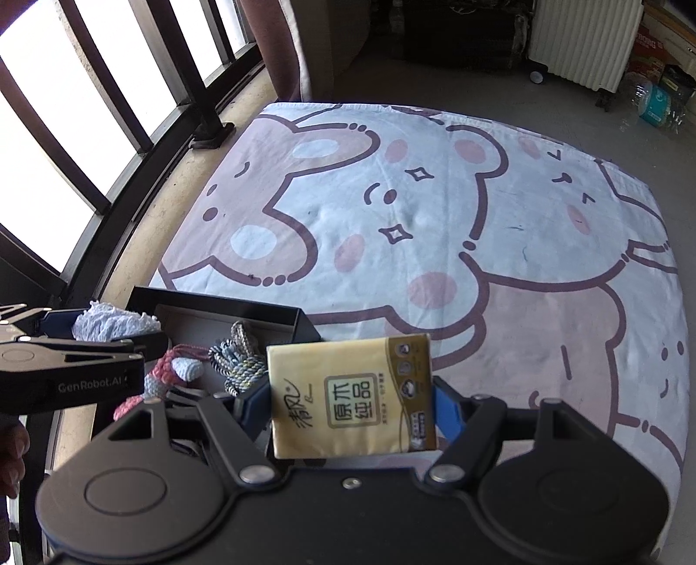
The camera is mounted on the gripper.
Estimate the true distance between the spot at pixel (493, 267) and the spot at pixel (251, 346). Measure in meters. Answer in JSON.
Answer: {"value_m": 0.251}
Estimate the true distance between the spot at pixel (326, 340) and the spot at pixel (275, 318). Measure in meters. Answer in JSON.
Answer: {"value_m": 0.054}
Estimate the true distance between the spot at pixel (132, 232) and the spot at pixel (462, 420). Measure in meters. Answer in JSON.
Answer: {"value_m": 0.600}
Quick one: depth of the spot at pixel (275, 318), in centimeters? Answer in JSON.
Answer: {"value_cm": 27.4}
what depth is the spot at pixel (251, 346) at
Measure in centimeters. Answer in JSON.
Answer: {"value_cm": 27.4}
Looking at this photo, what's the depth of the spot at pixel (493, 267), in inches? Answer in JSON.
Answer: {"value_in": 12.4}
